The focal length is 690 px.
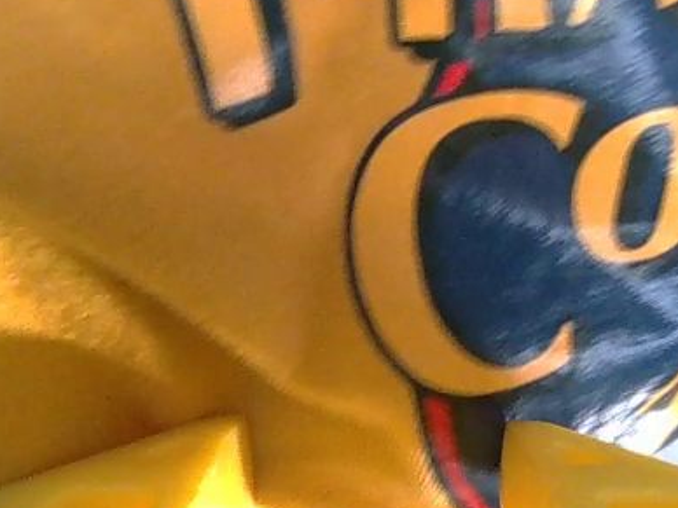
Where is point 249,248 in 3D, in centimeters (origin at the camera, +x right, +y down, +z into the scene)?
(-1.0, -0.1, 7.8)

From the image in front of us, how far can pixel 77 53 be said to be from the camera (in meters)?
0.065

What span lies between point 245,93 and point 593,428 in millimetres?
70

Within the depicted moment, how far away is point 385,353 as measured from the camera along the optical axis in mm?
86

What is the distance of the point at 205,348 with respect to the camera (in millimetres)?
84

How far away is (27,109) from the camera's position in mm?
66

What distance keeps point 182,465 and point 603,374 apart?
0.058m

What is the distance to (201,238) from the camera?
0.249 feet

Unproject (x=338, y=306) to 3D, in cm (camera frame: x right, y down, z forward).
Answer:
(0.0, 0.6, 8.4)

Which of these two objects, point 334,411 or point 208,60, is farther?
point 334,411

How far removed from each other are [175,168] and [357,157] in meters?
0.020

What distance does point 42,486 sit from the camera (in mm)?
75

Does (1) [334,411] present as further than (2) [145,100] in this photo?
Yes

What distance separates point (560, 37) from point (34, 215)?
0.059 metres

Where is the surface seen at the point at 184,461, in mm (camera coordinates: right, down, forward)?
(-17, 23, 79)

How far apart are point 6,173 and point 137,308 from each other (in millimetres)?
21

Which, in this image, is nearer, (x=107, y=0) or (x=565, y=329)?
(x=107, y=0)

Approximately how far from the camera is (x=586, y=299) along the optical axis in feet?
0.293

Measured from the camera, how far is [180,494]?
0.072m

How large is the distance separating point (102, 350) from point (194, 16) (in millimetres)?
40

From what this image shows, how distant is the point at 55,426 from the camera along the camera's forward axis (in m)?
0.082
